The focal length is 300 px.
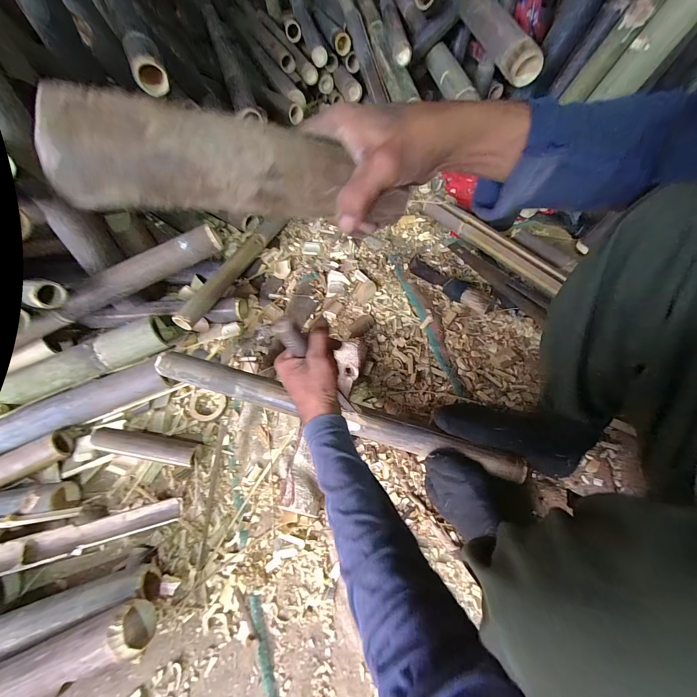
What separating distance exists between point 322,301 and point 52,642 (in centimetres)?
67.7

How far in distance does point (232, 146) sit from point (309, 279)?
0.56 meters

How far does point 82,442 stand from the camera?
1.932 ft

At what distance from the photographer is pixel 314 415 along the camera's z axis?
337 millimetres

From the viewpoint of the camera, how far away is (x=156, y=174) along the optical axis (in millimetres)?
199

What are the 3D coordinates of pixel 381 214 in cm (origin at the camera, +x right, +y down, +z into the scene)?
(2.9, -11.9, 26.7)

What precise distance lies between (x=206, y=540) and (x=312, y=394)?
377 mm

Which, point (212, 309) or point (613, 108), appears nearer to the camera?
point (613, 108)

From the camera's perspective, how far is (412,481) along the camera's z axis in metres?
0.54

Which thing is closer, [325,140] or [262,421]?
[325,140]

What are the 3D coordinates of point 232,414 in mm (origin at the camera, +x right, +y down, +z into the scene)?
(-236, 134, 611)

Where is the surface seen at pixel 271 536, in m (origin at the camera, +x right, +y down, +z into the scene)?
(-0.130, 0.316, 0.505)

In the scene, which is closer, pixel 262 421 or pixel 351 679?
pixel 351 679

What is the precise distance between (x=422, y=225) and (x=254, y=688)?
0.97m

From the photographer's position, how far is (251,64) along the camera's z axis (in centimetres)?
115.3

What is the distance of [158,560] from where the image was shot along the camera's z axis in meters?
0.50

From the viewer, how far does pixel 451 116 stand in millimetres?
228

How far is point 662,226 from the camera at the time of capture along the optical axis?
242mm

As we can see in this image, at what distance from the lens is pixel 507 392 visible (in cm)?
59.7

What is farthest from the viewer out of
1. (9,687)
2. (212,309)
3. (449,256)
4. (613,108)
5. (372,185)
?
(449,256)

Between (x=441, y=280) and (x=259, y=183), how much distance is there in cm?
58.5

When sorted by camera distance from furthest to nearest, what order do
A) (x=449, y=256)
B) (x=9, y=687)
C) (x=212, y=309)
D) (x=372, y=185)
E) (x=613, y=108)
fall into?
(x=449, y=256) > (x=212, y=309) > (x=9, y=687) > (x=613, y=108) > (x=372, y=185)

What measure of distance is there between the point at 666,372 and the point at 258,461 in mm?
575
